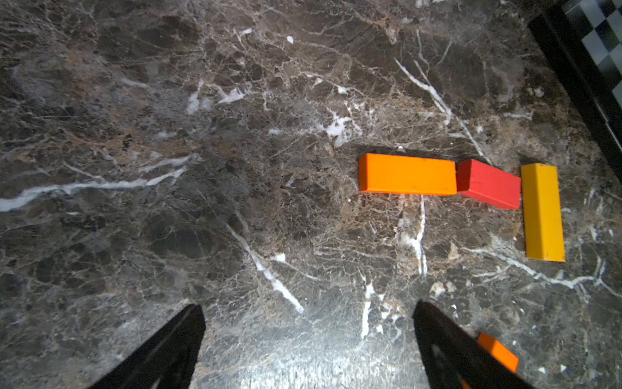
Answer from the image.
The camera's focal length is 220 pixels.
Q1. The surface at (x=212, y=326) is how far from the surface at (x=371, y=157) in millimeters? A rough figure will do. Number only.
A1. 166

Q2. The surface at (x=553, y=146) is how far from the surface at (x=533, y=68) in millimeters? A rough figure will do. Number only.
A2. 91

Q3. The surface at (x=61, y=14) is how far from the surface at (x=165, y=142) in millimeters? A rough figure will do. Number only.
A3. 109

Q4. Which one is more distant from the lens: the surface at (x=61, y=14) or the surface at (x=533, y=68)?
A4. surface at (x=533, y=68)

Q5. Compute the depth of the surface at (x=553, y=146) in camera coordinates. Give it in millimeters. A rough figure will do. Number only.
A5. 254

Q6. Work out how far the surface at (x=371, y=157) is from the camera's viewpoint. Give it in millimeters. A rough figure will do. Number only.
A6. 179

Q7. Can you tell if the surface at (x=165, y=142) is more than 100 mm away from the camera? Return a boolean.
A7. true

